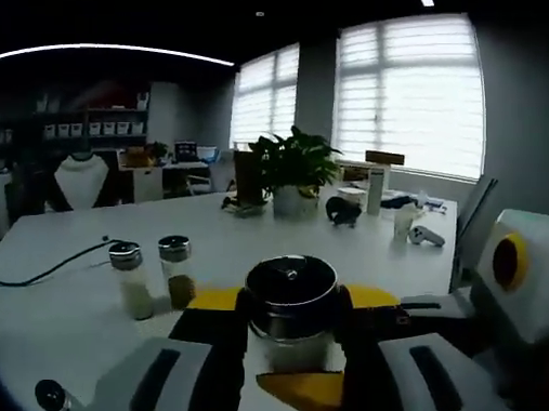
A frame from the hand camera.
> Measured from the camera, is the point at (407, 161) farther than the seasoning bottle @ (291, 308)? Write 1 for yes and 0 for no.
1
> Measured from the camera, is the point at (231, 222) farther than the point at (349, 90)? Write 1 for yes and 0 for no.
0
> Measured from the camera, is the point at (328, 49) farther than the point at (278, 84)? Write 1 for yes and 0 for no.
0
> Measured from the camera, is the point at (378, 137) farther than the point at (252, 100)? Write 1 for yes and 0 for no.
0
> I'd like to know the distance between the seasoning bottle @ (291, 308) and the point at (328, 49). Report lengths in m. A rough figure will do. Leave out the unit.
3.1
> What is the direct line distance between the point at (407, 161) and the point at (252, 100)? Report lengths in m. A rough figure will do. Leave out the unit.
2.8
